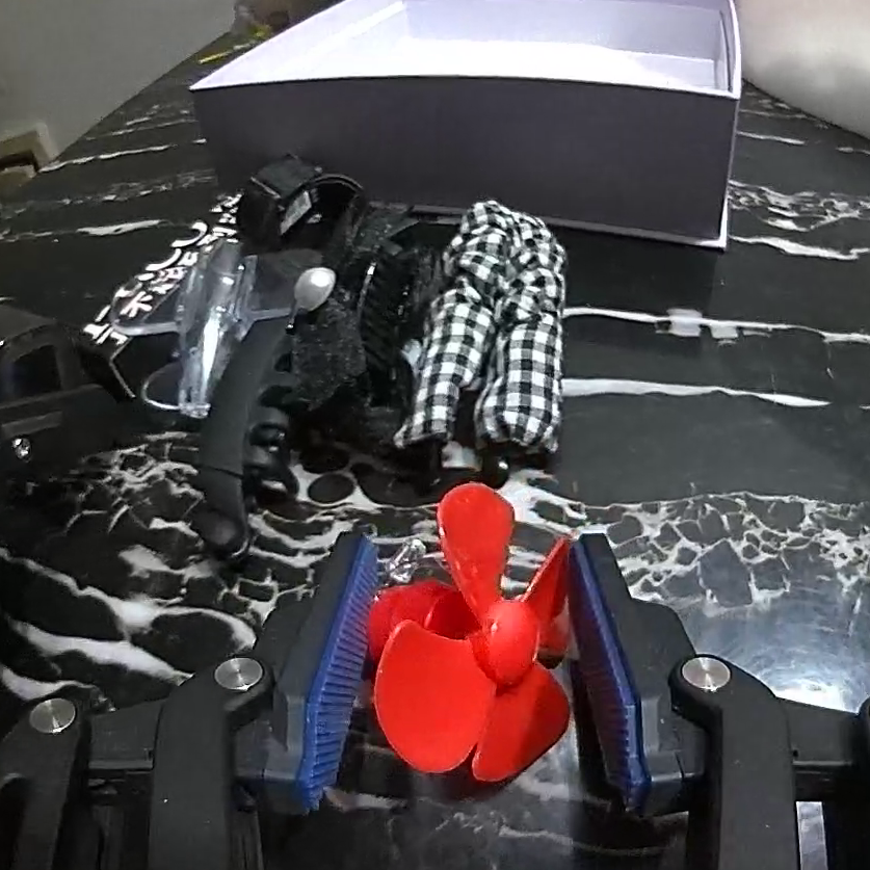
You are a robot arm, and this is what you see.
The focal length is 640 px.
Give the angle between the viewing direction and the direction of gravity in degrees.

40 degrees.

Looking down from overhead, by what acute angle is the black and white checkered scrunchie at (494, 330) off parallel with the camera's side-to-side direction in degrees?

76 degrees.

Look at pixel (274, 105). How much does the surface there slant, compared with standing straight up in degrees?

1 degree.

